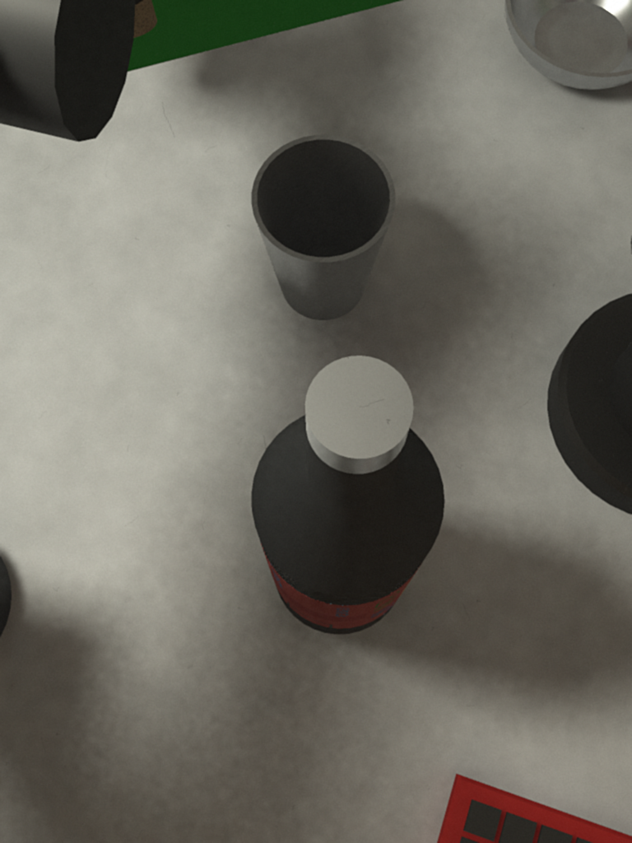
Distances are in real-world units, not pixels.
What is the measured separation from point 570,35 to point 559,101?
0.051 m

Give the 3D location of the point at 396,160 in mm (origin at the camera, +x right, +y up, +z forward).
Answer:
(53, 173, 629)

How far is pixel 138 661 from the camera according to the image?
53.4 centimetres

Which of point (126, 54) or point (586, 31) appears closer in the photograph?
point (126, 54)

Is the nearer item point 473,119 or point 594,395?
point 594,395

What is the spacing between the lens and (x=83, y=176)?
62.7cm

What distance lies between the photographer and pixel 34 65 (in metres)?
0.290

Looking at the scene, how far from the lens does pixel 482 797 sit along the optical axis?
0.499 m

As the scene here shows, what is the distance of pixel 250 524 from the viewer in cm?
55.7

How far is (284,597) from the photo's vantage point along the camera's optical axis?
1.585ft

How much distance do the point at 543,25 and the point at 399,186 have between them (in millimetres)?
161

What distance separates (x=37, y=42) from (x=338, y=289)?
275mm

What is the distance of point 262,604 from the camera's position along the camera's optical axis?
54.3 centimetres

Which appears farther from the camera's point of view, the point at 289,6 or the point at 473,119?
the point at 289,6

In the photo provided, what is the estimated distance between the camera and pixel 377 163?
0.511 metres

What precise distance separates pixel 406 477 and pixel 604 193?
37.2 centimetres

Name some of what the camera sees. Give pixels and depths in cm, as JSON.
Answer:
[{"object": "bottle", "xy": [347, 498], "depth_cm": 30.4}]

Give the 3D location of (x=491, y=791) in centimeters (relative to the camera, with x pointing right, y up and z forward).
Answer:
(9.3, -19.5, 50.0)
